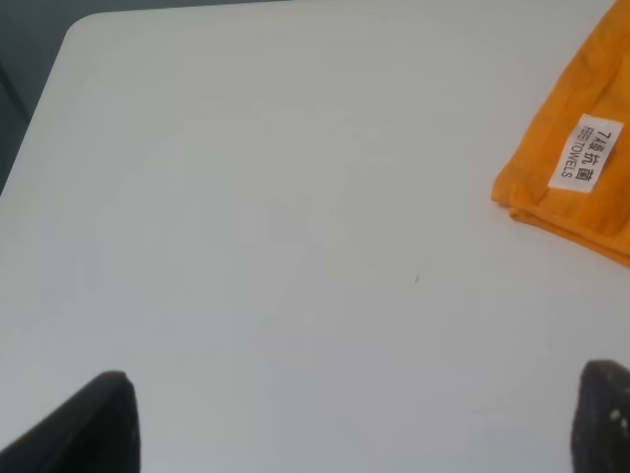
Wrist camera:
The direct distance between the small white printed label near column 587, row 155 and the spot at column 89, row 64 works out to 44.9 centimetres.
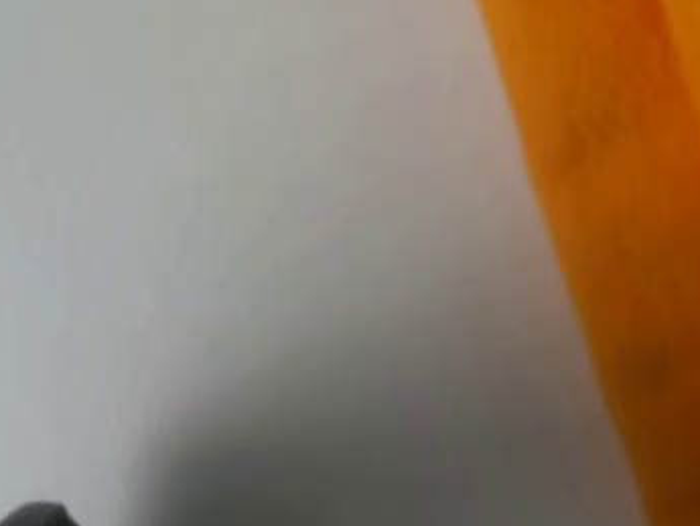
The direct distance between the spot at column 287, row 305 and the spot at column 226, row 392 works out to 1.2 centimetres.
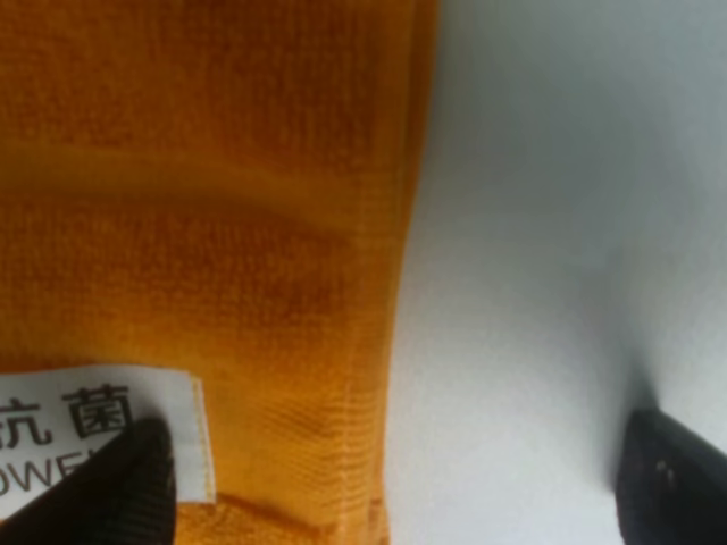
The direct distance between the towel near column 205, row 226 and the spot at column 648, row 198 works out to 7.0 centimetres.
